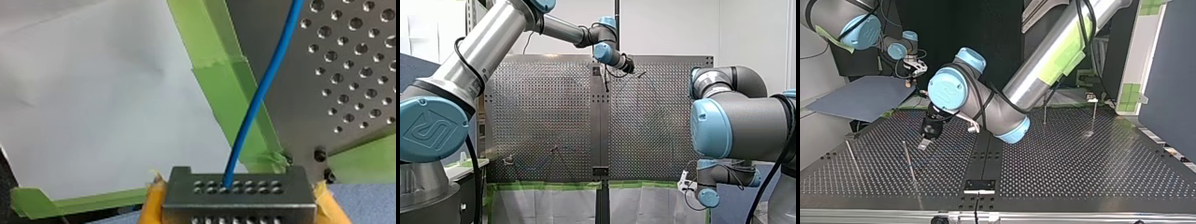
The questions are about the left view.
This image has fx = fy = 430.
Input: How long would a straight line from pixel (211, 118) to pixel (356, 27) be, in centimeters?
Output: 13.9
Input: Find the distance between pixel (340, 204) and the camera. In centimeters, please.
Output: 43.3
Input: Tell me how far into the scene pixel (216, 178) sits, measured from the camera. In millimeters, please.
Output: 126
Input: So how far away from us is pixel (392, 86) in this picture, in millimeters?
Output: 309
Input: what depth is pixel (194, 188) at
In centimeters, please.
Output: 12.2
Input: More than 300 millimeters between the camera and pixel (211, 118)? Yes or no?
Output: Yes
